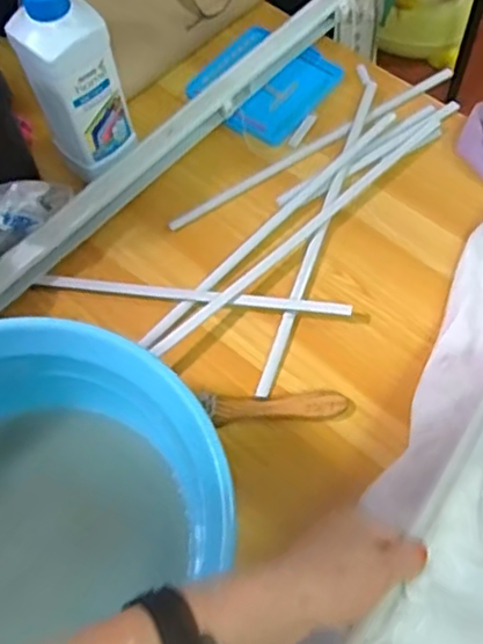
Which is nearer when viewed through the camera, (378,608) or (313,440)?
(378,608)

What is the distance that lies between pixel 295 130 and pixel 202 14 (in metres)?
0.181

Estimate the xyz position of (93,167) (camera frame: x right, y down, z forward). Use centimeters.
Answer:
(-16.4, -17.2, 81.1)

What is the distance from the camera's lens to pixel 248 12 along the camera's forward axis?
0.960 meters

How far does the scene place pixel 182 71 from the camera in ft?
3.019

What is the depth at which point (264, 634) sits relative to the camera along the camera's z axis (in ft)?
1.329

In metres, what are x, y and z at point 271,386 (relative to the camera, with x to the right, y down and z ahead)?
(0.030, 0.064, 0.723)

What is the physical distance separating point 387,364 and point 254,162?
291 mm

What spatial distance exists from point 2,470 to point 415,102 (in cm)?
62.2

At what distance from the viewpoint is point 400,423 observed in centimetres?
69.2

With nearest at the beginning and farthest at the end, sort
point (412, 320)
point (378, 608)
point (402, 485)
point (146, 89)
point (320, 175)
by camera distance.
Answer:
point (378, 608)
point (402, 485)
point (412, 320)
point (320, 175)
point (146, 89)

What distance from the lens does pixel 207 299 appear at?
766 mm

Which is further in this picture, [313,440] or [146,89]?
[146,89]

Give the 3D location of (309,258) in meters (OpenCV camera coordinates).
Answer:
(0.074, -0.068, 0.782)

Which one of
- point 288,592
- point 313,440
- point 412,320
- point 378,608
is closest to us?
point 288,592

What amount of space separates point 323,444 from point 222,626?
0.298 m

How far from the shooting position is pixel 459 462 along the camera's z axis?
0.515 meters

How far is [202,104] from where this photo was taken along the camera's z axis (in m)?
0.843

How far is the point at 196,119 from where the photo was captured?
0.842 m

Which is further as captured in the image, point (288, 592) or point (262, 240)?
point (262, 240)

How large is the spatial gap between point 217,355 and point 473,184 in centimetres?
34.9

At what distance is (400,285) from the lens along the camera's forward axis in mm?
765

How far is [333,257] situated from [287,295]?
0.225 feet
